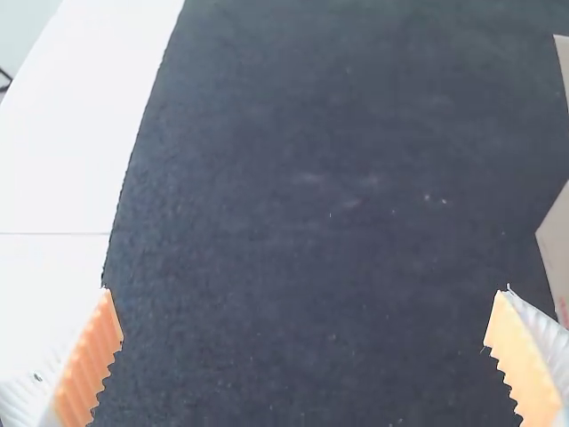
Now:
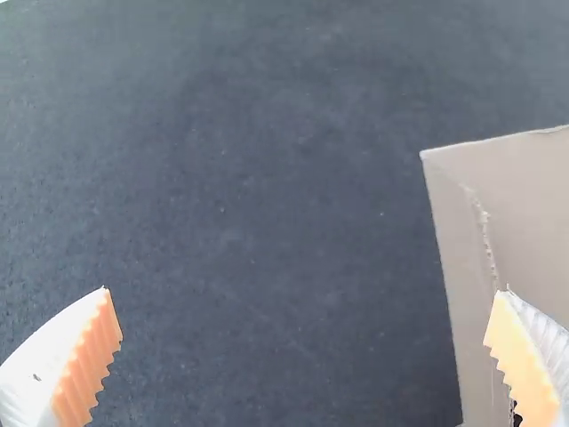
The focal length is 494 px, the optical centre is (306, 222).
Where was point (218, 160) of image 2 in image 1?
[430, 59]
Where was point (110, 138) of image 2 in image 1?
[355, 34]
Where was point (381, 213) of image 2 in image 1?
[528, 109]
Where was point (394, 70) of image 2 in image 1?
[539, 36]
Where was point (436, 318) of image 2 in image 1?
[558, 170]
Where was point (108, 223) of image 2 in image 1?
[357, 78]
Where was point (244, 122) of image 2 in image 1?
[446, 43]
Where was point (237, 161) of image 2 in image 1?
[442, 62]
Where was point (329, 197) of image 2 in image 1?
[498, 93]
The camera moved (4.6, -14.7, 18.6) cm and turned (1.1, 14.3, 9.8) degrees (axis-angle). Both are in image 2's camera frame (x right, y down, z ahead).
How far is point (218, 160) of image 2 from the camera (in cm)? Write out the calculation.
In image 1: (430, 59)
Lens distortion: too large to triangulate
Estimated depth ≈ 38.2 cm
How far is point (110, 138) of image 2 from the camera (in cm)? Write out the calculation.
In image 1: (355, 34)
Lens distortion: too large to triangulate
Estimated depth ≈ 38.5 cm
